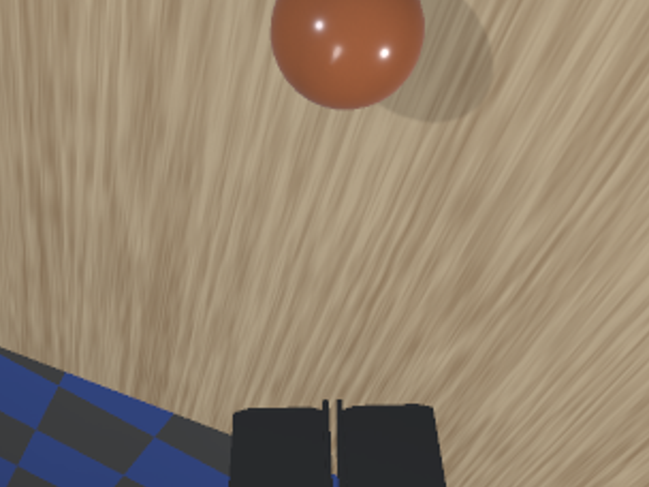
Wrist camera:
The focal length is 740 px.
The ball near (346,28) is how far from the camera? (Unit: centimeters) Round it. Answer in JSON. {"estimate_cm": 17}
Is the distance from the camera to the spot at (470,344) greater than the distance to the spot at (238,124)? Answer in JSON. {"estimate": true}
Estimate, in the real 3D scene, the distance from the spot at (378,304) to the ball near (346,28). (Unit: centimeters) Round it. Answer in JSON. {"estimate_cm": 13}
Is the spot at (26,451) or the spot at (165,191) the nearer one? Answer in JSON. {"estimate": "spot at (165,191)"}
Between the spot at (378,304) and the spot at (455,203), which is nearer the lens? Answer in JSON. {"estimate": "spot at (455,203)"}
